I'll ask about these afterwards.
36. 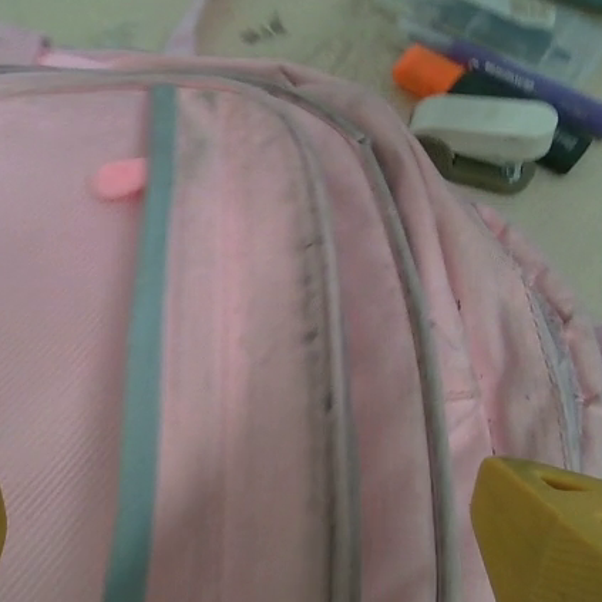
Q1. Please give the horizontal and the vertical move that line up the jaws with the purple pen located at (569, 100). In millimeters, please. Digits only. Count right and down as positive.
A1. (172, -33)

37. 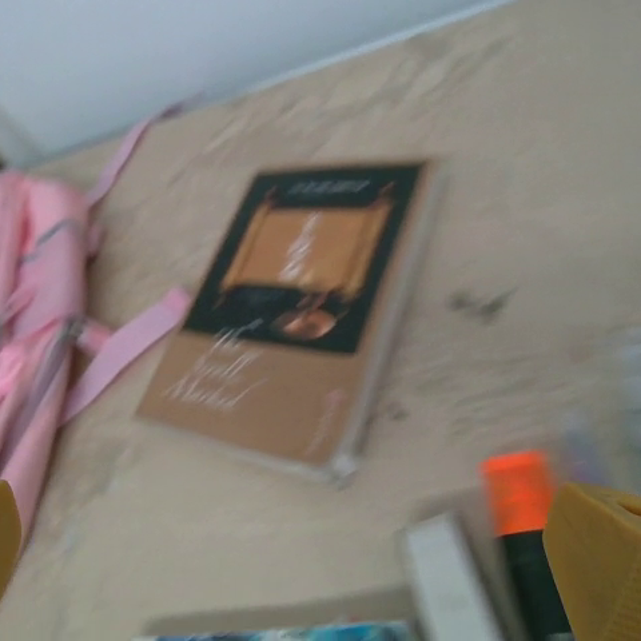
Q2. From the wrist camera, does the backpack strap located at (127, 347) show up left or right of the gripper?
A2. left

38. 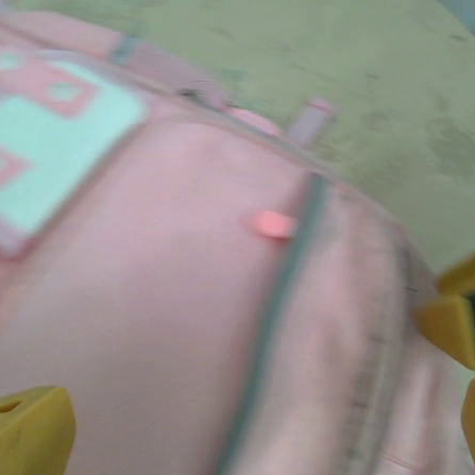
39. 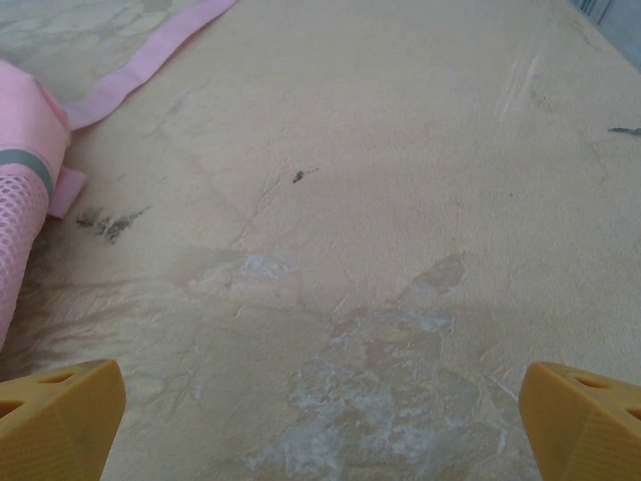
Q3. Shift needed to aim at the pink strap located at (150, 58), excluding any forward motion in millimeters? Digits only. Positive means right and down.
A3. (-128, -67)

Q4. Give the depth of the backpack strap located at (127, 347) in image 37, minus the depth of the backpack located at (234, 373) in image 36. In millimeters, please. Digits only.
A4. 233

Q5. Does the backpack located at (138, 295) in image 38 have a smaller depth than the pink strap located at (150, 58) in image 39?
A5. yep

